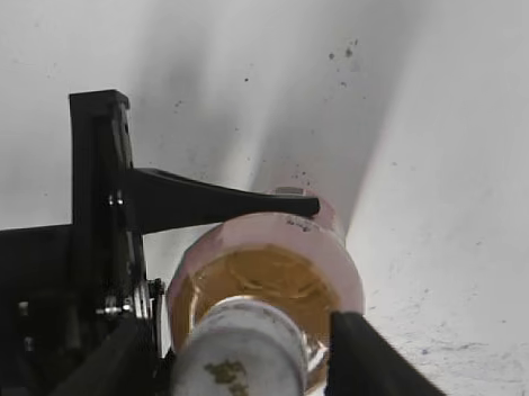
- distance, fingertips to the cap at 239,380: 0.3 inches
